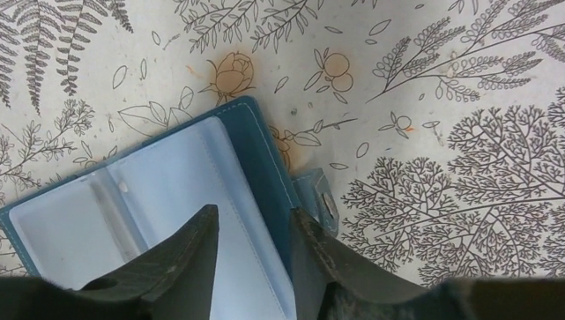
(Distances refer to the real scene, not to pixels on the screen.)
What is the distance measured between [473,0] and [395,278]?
0.119 m

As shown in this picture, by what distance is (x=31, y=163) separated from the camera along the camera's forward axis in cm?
19.2

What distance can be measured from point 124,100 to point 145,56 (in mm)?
24

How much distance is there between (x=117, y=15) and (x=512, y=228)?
0.196 m

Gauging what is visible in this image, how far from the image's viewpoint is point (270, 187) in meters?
0.173

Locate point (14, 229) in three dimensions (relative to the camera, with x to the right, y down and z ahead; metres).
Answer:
(-0.146, 0.038, 0.195)

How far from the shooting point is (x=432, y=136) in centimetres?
16.2

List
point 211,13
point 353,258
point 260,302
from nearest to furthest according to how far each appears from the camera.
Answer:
point 353,258
point 211,13
point 260,302

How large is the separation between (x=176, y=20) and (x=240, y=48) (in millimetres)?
31

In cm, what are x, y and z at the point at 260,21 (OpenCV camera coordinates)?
(-1.0, -5.8, 16.2)

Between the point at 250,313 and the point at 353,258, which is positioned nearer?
the point at 353,258

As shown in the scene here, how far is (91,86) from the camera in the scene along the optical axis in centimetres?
17.8

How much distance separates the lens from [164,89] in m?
0.173

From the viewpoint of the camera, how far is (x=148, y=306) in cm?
5.7

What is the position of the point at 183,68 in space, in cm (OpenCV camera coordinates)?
(-4.5, -4.1, 17.0)

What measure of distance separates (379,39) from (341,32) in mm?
15

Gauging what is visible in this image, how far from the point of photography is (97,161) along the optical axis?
186 millimetres

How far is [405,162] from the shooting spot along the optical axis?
16.6 centimetres

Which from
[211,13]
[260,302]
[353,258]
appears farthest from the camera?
[260,302]

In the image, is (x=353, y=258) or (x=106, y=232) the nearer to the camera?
(x=353, y=258)

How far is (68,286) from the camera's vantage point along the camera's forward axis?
0.648ft

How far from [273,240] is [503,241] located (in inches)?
3.90
